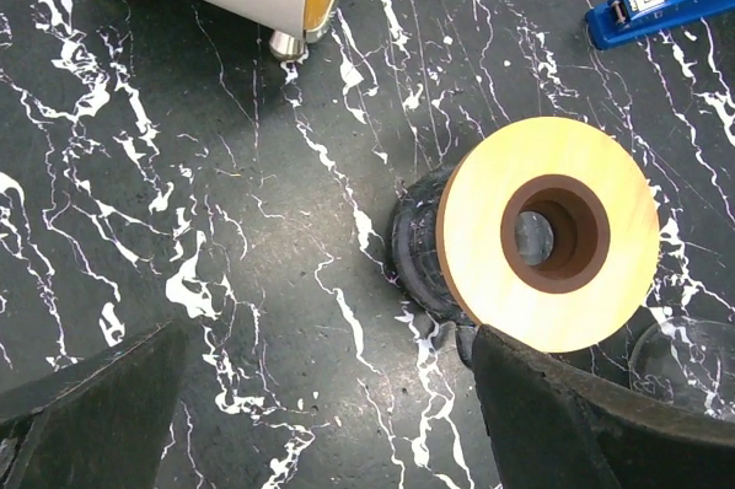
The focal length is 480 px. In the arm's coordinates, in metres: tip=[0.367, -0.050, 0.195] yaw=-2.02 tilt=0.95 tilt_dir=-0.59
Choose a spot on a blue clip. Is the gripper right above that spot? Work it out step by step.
Blue clip: pixel (668, 1)
Spot straight below the gripper: (280, 316)
Gap right in the picture ≈ 0.268 m
Gap up in the picture ≈ 0.225 m
Picture right, in the arm's axes = (cos(yaw), sin(yaw)) = (cos(-2.02), sin(-2.02)) = (-0.434, -0.901)
Picture up, in the arm's axes = (-sin(yaw), cos(yaw)) = (0.901, -0.434)
Move = gap right * picture right + gap up * picture up = 0.268 * (-0.434, -0.901) + 0.225 * (0.901, -0.434) = (0.086, -0.339) m
Goal = tip + move = (0.367, -0.050) + (0.086, -0.339) = (0.453, -0.389) m
Length of the move = sqrt(0.086^2 + (-0.339)^2) = 0.350 m
Lined up (within 0.02 m)? 0.350 >= 0.02, so no
